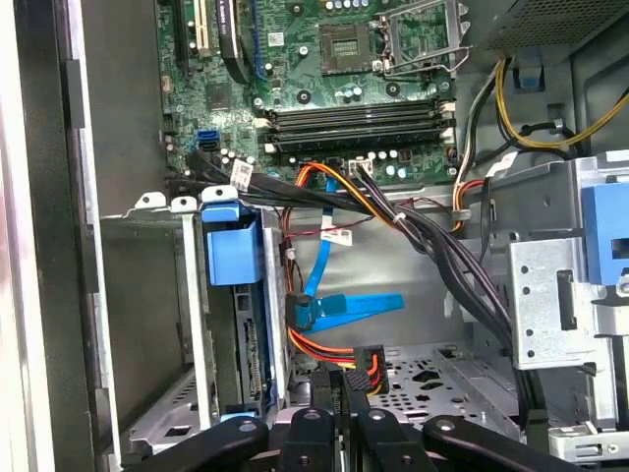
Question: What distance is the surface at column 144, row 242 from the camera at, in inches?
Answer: ~10.9 inches

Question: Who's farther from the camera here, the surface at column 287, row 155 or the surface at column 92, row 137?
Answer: The surface at column 287, row 155

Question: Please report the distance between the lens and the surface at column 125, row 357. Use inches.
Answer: ~8.8 inches

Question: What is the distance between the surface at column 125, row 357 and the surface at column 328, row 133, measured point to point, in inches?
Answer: ~8.6 inches

